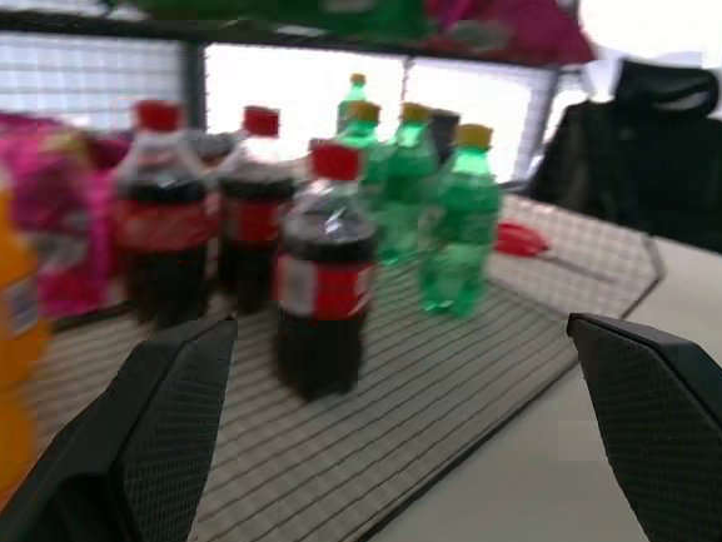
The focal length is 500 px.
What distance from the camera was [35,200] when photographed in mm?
356

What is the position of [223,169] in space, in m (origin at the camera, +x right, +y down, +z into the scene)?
(-0.097, -0.071, 0.347)

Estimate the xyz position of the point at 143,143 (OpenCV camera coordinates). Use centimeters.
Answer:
(-13.5, -7.9, 30.4)

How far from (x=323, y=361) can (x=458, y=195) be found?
173 millimetres

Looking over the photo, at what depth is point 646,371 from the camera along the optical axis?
0.078m

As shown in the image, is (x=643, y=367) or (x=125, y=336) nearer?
(x=643, y=367)

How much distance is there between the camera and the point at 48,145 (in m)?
0.374

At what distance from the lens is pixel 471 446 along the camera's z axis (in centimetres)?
28.4

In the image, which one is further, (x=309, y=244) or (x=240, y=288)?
(x=240, y=288)

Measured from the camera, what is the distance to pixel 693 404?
6.7 cm

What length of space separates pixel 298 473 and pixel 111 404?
8.53 inches

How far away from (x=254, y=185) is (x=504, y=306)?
0.254 meters

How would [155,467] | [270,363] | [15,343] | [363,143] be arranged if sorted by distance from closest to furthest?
[155,467] → [15,343] → [270,363] → [363,143]

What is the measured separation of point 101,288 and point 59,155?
4.25 inches

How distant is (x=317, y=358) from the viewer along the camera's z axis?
29.4 cm

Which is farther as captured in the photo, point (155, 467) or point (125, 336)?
point (125, 336)

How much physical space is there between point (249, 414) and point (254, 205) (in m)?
0.143

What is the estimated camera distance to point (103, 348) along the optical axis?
338 mm

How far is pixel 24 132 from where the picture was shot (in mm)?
375

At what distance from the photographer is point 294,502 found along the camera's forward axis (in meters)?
0.244

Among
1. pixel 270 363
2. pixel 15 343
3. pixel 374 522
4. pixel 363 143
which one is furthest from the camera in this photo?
pixel 363 143

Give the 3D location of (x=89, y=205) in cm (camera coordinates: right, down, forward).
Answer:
(-21.3, -5.1, 38.0)

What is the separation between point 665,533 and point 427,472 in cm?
20.9
